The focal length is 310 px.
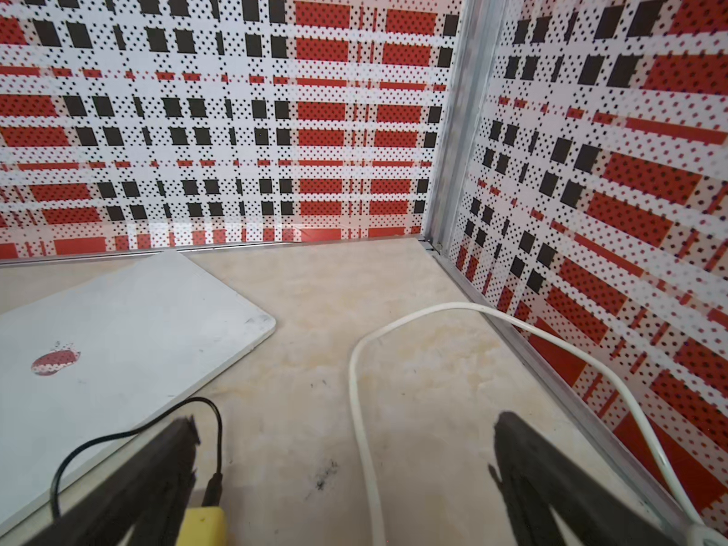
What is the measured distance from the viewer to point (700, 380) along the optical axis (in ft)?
0.816

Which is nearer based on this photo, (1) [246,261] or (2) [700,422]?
(2) [700,422]

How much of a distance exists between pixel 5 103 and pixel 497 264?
64.2 centimetres

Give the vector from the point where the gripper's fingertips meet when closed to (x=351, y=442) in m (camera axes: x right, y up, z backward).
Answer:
(-0.003, -0.071, -0.138)

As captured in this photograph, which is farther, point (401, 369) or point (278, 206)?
point (278, 206)

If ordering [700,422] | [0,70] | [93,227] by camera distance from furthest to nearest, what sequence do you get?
[93,227], [0,70], [700,422]

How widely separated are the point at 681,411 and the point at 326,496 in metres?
0.281

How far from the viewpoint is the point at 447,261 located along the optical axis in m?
0.513

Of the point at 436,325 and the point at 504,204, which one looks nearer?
the point at 436,325

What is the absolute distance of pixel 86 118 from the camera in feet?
1.186

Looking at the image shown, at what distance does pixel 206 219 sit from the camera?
462 millimetres

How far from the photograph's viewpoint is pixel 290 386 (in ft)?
0.874

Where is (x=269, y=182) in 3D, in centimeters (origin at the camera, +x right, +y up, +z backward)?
(-14.7, 13.0, -46.0)

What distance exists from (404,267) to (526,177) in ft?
0.613

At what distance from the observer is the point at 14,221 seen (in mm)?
391

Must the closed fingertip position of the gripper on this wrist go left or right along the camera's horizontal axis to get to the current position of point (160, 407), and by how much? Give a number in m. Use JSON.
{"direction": "left", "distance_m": 0.148}

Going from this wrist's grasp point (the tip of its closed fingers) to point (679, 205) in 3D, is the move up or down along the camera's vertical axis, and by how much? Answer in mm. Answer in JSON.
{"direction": "up", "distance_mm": 97}

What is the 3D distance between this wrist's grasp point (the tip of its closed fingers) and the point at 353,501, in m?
0.140

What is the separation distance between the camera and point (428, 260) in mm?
492

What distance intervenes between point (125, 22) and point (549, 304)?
0.569 metres

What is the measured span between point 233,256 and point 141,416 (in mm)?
260

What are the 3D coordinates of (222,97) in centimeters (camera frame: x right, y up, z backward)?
(-18.9, 21.9, -39.1)

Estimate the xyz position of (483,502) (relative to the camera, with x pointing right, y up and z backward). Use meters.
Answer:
(0.079, -0.143, -0.213)

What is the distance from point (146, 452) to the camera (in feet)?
0.258

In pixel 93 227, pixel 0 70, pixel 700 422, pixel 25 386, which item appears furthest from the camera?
pixel 93 227

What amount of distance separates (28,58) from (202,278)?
30.2 cm

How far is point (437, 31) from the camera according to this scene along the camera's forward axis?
41.8cm
